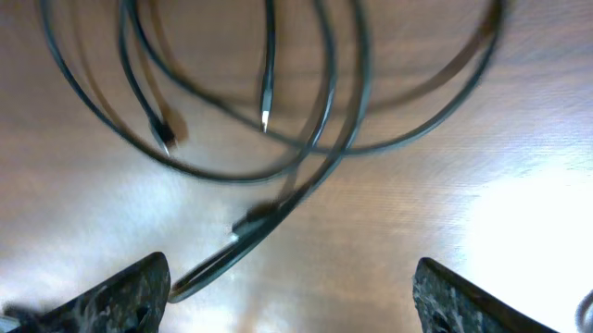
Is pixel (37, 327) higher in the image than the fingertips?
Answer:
no
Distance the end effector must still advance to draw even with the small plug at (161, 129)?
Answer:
approximately 17.4 cm
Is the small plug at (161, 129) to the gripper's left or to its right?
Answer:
left
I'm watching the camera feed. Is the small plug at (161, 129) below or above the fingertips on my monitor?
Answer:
above
